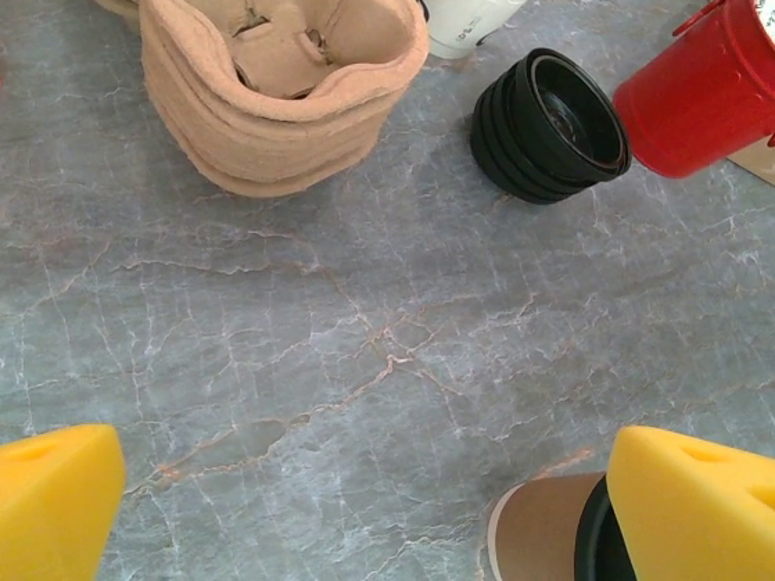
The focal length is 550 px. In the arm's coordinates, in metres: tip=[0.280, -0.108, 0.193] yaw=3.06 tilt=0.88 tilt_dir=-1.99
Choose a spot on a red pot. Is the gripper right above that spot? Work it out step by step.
Red pot: at (698, 90)
Where the gripper would land: (224, 453)
Offset right in the image ≈ 0.283 m
Offset up in the image ≈ 0.224 m
Image right, in the arm's axes = (cos(yaw), sin(yaw)) = (cos(3.06), sin(3.06)) = (-0.997, 0.082)
Image up, in the arm's axes = (-sin(yaw), cos(yaw)) = (-0.082, -0.997)
Move = offset right * image right + offset up * image up = 0.283 * (-0.997, 0.082) + 0.224 * (-0.082, -0.997) = (-0.301, -0.200) m
Target = tip + move = (0.280, -0.108) + (-0.301, -0.200) = (-0.021, -0.308) m
Distance to move = sqrt((-0.301)^2 + (-0.200)^2) = 0.361 m
Lined up (within 0.02 m)? 0.361 >= 0.02, so no
